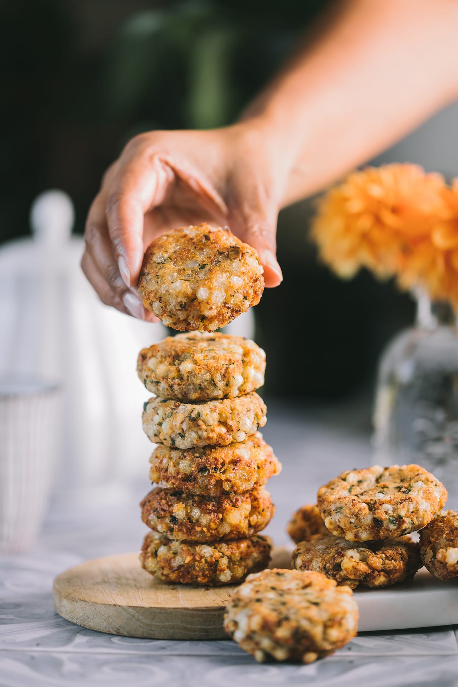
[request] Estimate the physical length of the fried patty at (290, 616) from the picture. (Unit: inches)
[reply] Roughly 2.3in.
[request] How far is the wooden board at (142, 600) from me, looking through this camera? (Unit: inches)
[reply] The depth is 21.4in.
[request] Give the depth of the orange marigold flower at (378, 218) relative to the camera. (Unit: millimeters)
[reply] It's roughly 729mm from the lens.
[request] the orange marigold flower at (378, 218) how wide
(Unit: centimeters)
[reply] roughly 7.7cm
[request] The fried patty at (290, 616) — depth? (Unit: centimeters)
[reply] Around 48.3cm.
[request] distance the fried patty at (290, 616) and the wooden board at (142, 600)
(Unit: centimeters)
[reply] Straight line: 9.3cm.
